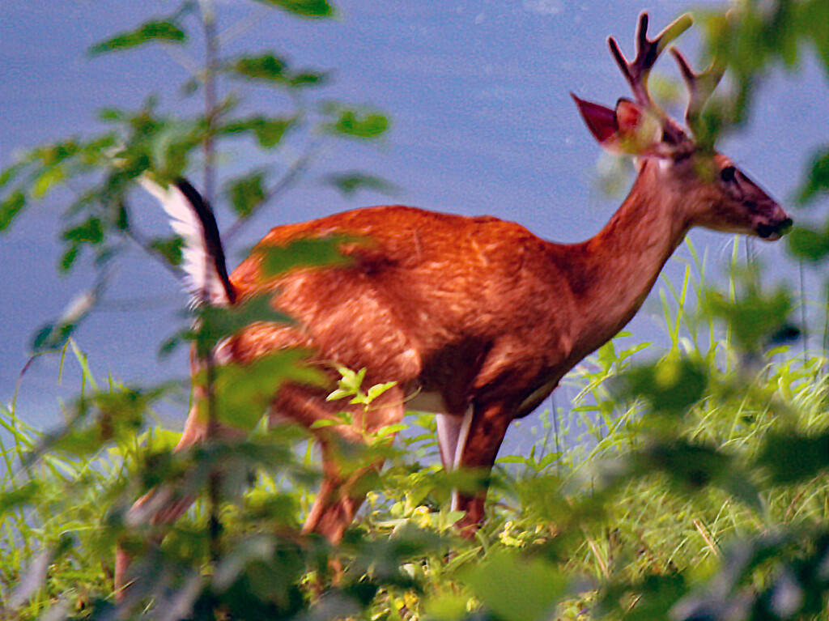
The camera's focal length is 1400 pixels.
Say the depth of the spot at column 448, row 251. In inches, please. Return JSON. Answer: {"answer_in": 97.4}
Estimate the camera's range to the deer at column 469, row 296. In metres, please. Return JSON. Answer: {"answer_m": 2.440}
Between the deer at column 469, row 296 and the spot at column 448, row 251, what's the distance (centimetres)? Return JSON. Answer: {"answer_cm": 9.4}
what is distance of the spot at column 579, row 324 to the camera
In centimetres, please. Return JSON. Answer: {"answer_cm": 257.7}
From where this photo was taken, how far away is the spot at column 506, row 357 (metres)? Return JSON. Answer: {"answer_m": 2.446}
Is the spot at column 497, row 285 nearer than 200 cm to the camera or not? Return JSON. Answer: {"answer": false}
